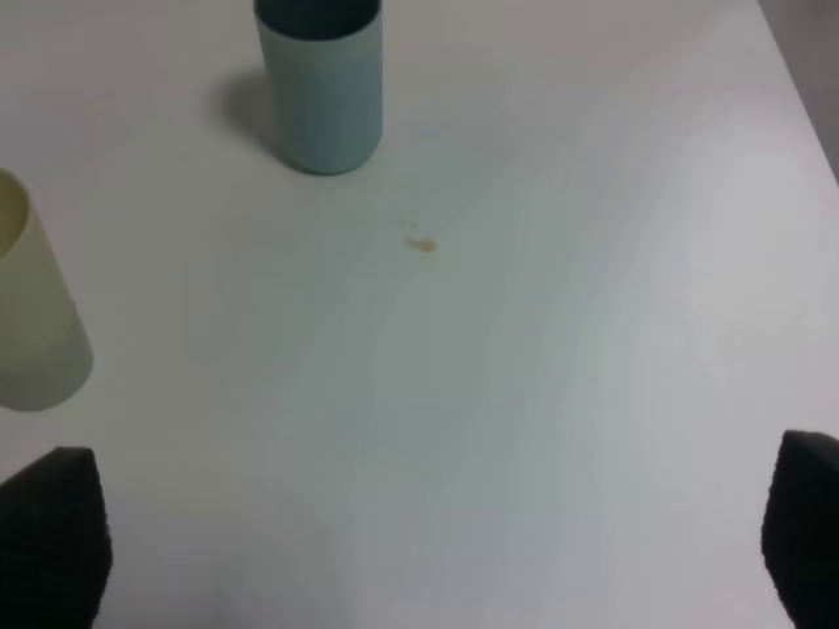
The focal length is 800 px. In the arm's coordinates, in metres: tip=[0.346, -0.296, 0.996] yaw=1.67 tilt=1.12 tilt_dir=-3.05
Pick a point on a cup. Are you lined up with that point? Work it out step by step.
Cup: at (321, 45)
Spot straight below the gripper: below the picture
Gap right in the picture ≈ -0.043 m
Gap up in the picture ≈ 0.321 m
Picture right, in the arm's axes = (cos(yaw), sin(yaw)) = (cos(1.67), sin(1.67)) = (-0.099, 0.995)
Picture up, in the arm's axes = (-sin(yaw), cos(yaw)) = (-0.995, -0.099)
Move = gap right × picture right + gap up × picture up = -0.043 × (-0.099, 0.995) + 0.321 × (-0.995, -0.099) = (-0.315, -0.075) m
Target = tip + move = (0.346, -0.296) + (-0.315, -0.075) = (0.031, -0.371) m
Length of the move = √((-0.315)² + (-0.075)²) = 0.324 m
Lined up (within 0.02 m)? 0.324 ≥ 0.02, so no
